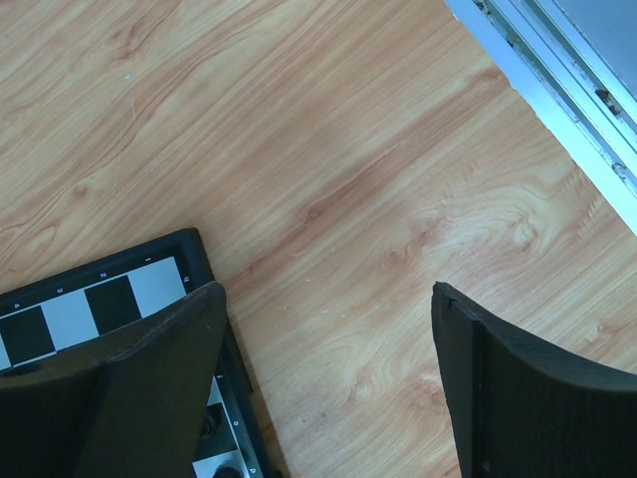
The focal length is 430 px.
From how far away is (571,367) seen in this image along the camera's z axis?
0.237ft

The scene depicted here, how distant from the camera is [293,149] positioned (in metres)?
0.28

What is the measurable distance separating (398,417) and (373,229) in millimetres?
122

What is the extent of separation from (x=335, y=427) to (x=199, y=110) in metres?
0.23

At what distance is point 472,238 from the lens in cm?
26.3

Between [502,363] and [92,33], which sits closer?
[502,363]

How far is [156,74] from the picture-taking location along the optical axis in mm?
287

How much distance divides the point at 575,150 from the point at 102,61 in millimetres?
317

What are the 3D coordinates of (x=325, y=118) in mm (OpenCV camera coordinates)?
(5, -77, 273)

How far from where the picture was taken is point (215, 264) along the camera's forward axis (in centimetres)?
28.6

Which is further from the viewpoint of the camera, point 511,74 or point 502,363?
point 511,74

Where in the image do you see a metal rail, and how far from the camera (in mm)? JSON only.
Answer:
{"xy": [613, 149], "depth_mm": 268}

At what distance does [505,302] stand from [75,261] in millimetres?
286

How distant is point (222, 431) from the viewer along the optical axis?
272mm

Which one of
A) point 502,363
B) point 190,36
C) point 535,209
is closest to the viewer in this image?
point 502,363

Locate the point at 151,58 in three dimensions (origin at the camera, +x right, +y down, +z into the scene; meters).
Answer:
(-0.110, -0.119, 0.287)

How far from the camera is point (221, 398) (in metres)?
0.27

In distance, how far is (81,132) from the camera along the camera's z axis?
0.30 metres
